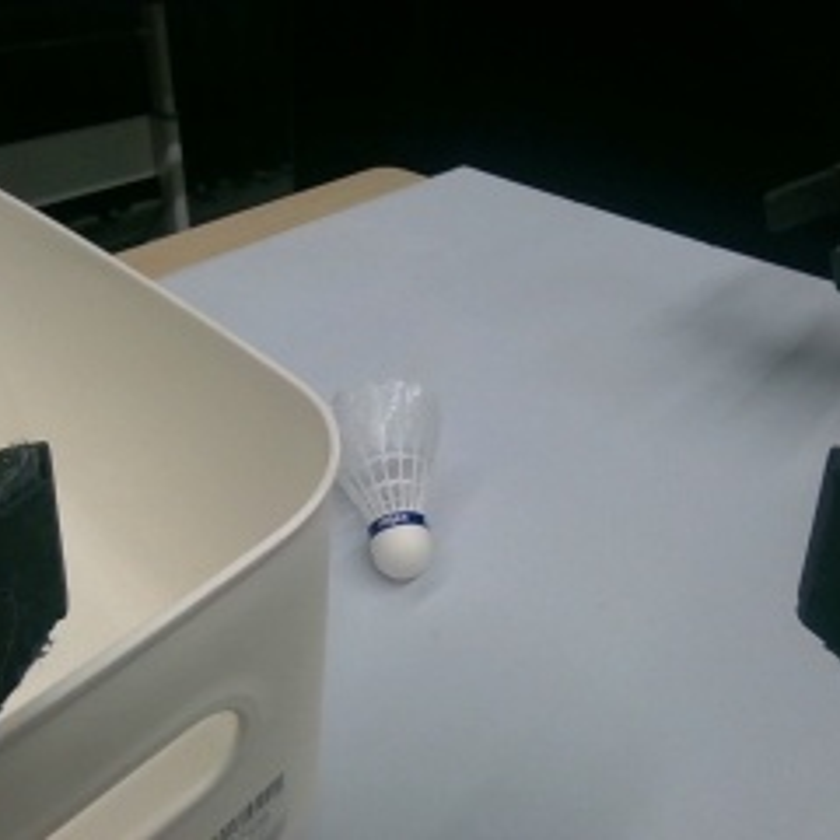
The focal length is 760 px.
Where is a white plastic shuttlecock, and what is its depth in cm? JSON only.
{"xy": [386, 411], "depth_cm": 33.0}
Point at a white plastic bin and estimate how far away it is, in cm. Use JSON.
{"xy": [5, 341], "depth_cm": 31.4}
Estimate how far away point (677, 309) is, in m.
0.529
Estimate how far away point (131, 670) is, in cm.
12.0
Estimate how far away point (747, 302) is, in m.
0.542
